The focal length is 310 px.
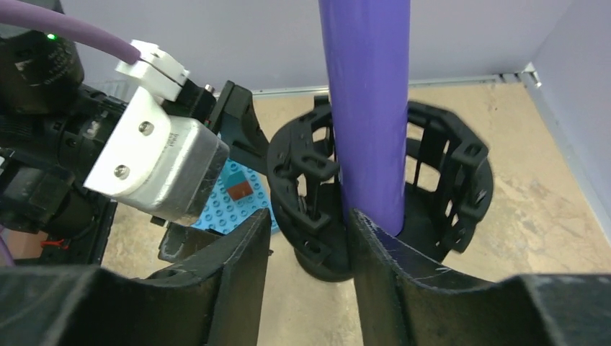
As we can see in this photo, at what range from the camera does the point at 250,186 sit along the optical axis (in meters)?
0.44

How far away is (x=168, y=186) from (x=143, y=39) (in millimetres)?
521

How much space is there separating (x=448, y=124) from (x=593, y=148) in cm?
48.9

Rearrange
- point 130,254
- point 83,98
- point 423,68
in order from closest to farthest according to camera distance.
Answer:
point 83,98 < point 130,254 < point 423,68

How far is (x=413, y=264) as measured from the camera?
0.08 m

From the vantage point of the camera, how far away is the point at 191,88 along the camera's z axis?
0.447 ft

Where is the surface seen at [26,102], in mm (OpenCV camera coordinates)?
(-142, -37, 154)

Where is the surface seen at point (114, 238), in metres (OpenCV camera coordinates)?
(-0.288, 0.090, 0.453)

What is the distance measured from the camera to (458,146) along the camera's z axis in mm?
148

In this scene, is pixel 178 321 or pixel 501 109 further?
pixel 501 109

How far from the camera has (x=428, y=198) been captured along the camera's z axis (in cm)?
17.7

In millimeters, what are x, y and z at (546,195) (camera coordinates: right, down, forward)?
(349, 27, 460)

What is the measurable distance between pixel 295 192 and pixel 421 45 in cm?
52.6

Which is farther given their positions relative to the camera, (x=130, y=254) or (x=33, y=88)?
(x=130, y=254)

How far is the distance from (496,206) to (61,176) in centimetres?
57.6

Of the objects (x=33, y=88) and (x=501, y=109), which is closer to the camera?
(x=33, y=88)

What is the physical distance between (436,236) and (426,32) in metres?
0.49

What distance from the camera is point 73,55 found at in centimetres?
15.7

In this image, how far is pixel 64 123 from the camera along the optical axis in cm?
17.8

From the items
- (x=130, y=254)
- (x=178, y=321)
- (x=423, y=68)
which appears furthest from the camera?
(x=423, y=68)

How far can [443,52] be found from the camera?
581mm

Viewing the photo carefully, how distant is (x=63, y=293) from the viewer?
0.106 feet

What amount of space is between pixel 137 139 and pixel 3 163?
0.32 m
